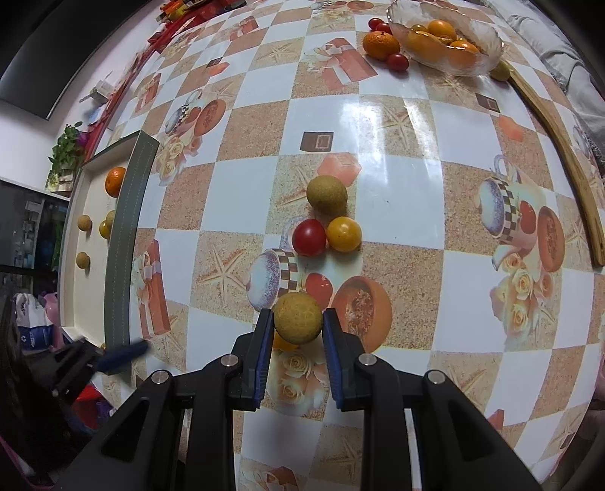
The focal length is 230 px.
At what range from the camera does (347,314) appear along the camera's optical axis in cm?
14.5

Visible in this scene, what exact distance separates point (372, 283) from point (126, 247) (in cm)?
25.0

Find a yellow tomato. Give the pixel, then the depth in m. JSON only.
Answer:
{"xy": [344, 234], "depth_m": 0.135}

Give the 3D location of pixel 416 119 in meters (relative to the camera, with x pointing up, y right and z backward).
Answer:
(0.110, 0.096, -0.144)

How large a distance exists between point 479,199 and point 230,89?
270mm

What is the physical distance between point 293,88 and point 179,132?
14.4cm

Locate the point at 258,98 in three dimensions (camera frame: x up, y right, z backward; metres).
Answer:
(0.160, -0.038, -0.192)

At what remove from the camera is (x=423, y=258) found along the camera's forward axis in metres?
0.134

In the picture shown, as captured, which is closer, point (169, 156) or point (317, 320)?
point (317, 320)

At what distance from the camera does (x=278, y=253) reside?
16.5 centimetres

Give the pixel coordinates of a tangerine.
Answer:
(380, 44)

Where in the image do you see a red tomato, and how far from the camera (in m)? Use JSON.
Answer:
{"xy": [309, 238], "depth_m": 0.140}

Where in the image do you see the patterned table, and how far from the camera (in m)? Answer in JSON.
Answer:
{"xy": [397, 196], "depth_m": 0.144}

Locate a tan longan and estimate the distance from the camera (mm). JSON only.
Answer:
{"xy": [298, 318], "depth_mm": 111}

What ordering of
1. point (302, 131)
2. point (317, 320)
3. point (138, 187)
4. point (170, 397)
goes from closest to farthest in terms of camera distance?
1. point (170, 397)
2. point (317, 320)
3. point (302, 131)
4. point (138, 187)

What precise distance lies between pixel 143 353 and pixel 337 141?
24.1 centimetres

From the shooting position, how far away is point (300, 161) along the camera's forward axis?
0.169 m

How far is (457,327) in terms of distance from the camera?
0.121 metres

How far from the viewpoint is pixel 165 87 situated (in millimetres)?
265

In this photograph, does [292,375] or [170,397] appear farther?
[292,375]

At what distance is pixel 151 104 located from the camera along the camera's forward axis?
268mm

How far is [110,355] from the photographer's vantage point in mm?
132

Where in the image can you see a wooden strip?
[560, 151]
